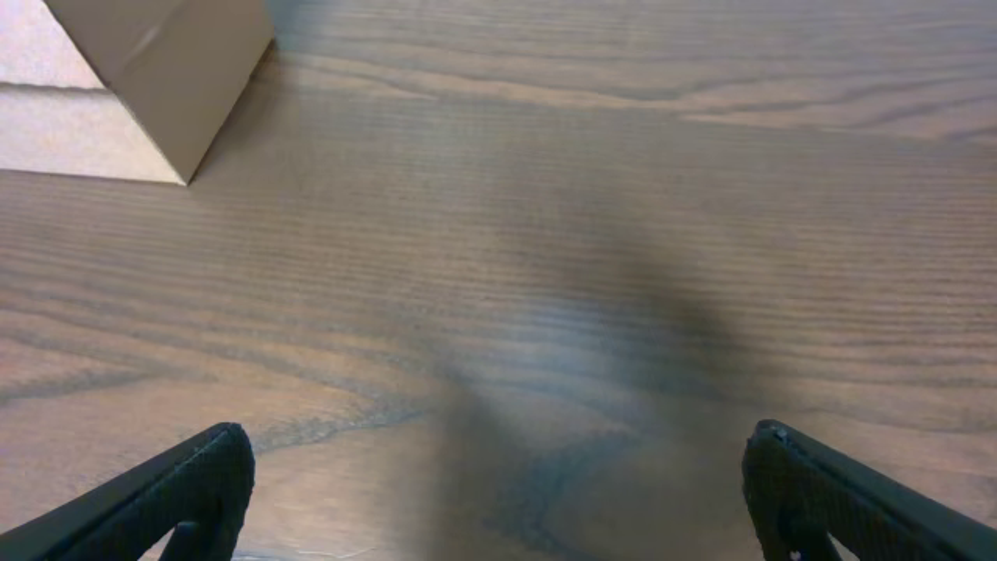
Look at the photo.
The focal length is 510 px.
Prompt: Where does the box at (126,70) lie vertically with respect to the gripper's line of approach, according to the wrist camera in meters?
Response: up 0.063 meters

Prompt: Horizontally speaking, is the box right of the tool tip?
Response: nope

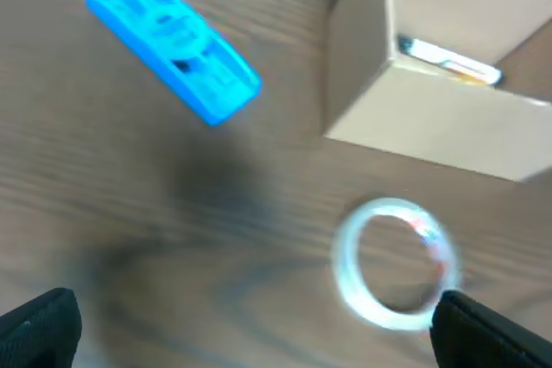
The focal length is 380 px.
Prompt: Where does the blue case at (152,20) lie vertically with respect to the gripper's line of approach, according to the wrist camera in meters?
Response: up 0.051 meters

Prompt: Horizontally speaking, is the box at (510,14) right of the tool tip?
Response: yep

